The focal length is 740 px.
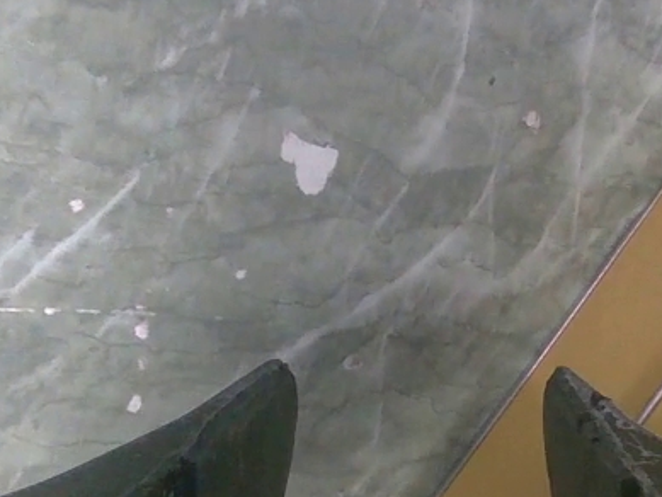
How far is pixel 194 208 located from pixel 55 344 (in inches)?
1.49

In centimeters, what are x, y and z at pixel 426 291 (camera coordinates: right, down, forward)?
(2.3, 1.0, 17.0)

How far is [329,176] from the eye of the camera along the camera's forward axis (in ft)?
0.523

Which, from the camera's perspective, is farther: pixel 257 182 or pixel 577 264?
pixel 577 264

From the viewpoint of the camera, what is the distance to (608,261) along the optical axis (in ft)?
0.594

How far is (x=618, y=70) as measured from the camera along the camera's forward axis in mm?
172

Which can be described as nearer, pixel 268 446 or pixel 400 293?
pixel 268 446

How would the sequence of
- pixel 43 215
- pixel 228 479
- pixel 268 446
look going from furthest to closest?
1. pixel 43 215
2. pixel 268 446
3. pixel 228 479

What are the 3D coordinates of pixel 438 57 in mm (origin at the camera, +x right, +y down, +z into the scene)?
(24, -42, 160)

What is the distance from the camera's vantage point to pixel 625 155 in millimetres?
177

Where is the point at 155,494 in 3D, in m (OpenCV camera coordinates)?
(-0.019, 0.027, 0.084)

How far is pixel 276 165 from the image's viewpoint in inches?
6.16

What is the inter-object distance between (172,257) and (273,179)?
0.084 feet

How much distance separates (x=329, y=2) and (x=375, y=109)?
0.076 feet

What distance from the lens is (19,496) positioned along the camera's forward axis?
3.40 inches

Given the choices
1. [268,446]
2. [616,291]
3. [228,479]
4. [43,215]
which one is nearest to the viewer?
[228,479]

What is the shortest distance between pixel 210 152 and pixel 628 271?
3.91 inches

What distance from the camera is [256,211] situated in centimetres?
15.7

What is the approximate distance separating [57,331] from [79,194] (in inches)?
1.07

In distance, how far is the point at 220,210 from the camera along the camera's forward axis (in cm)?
15.6

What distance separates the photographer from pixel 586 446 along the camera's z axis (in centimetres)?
9.8

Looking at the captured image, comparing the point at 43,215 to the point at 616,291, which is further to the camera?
the point at 616,291
